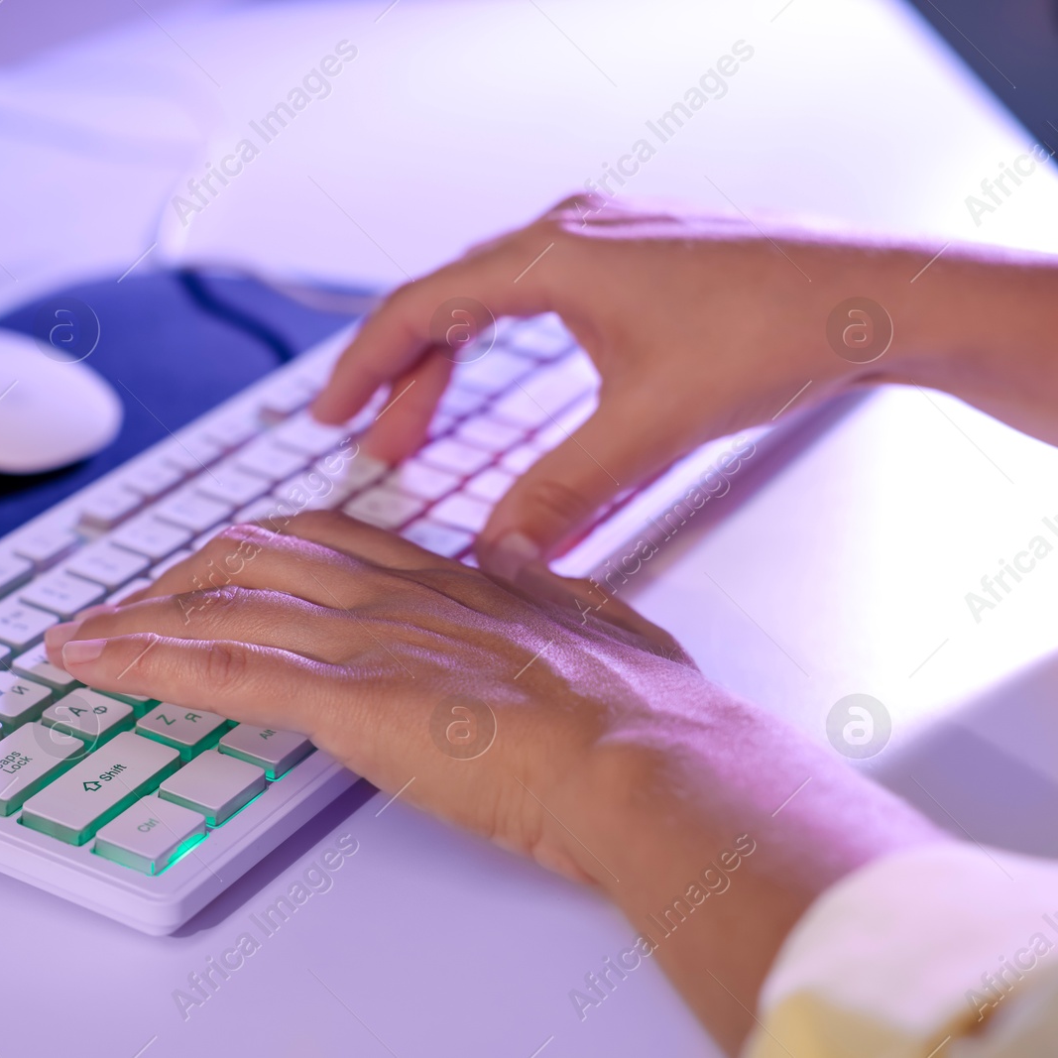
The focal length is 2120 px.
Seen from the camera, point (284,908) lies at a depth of 0.469 metres.
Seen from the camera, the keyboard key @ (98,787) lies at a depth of 0.474 metres.
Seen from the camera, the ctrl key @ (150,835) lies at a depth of 0.463 metres.
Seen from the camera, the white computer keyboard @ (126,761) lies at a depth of 0.484 metres.
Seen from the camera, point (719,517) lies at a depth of 0.602 metres.
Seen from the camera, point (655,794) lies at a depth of 0.458 metres.
